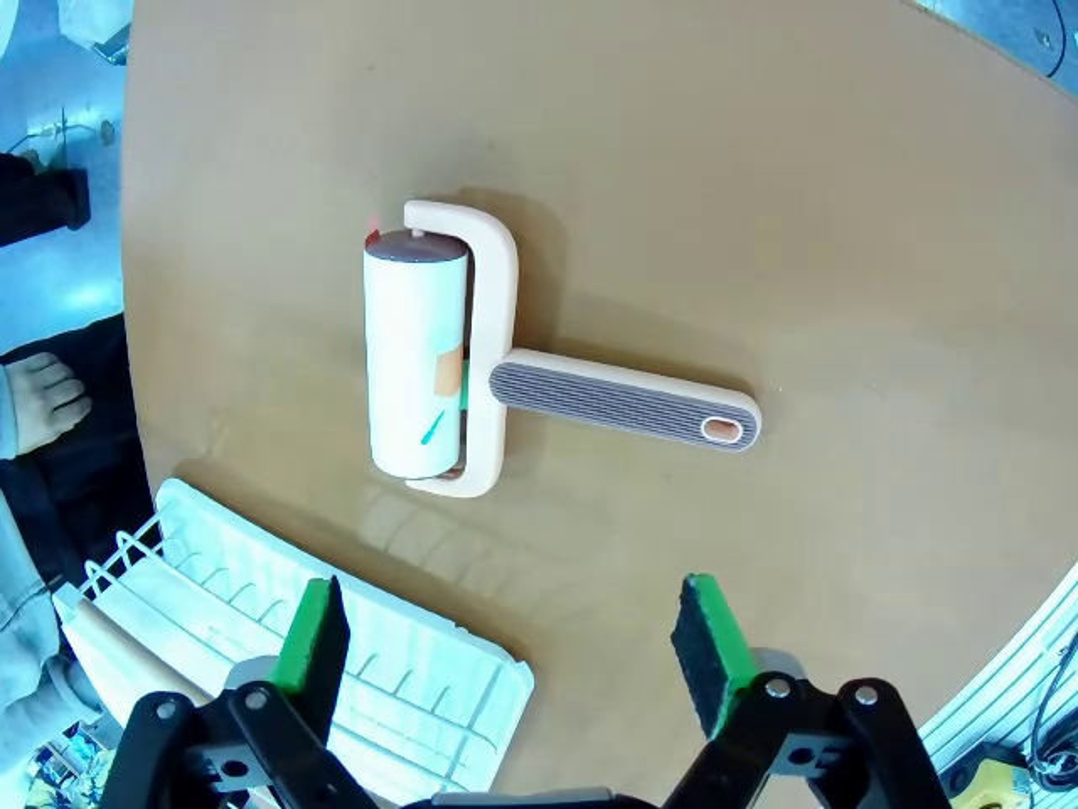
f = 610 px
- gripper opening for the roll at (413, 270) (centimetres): 3.8
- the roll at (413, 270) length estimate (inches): 4.1
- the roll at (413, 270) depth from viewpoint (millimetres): 211
